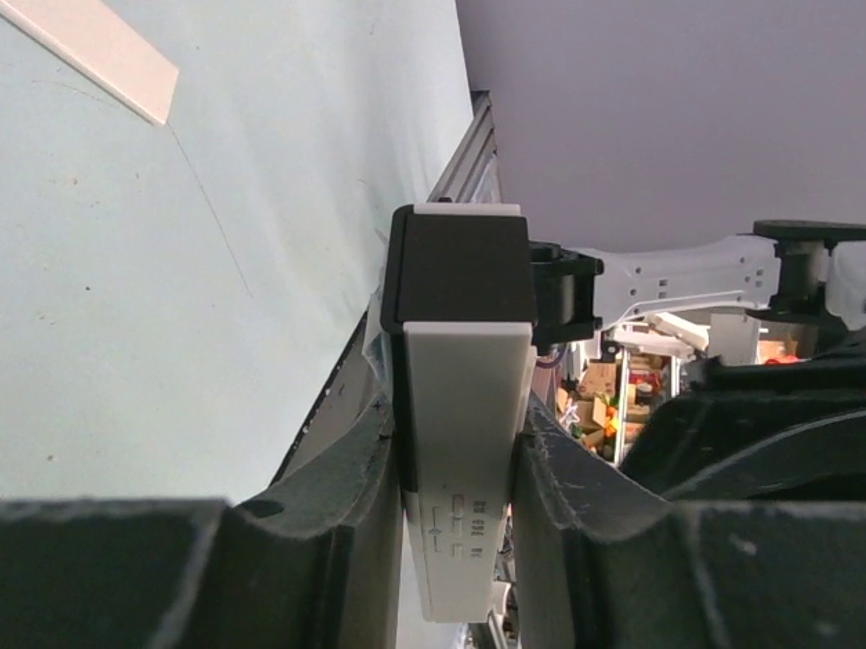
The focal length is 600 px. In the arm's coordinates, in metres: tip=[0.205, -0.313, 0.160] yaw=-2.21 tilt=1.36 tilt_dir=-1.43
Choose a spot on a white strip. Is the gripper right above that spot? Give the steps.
White strip: pixel (61, 14)
Going straight down, the gripper lands at: (12, 362)
Offset right in the image: about 0.025 m
Offset up in the image: about 0.118 m
Image right, in the arm's axes = (cos(yaw), sin(yaw)) = (cos(-2.21), sin(-2.21)) = (-0.597, -0.803)
Image up, in the arm's axes = (-sin(yaw), cos(yaw)) = (0.803, -0.597)
Move = offset right * image right + offset up * image up = 0.025 * (-0.597, -0.803) + 0.118 * (0.803, -0.597) = (0.080, -0.091) m
Target = tip + move = (0.205, -0.313) + (0.080, -0.091) = (0.285, -0.404) m
Distance to move = sqrt(0.080^2 + (-0.091)^2) = 0.121 m
Lined up (within 0.02 m)? 0.121 >= 0.02, so no
